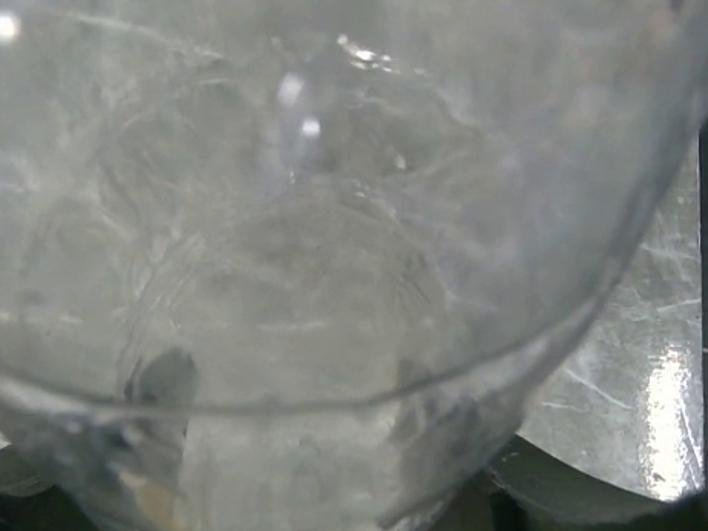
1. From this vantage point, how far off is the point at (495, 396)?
around 29.5 centimeters
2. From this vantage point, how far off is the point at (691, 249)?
around 27.8 centimeters
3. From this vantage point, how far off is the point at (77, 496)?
around 8.2 centimeters
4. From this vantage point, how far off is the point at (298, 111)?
around 32.9 centimeters
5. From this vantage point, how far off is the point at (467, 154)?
around 31.5 centimeters
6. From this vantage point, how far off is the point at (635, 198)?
around 30.4 centimeters
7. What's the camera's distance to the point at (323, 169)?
around 32.3 centimeters
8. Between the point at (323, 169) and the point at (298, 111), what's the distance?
around 3.6 centimeters
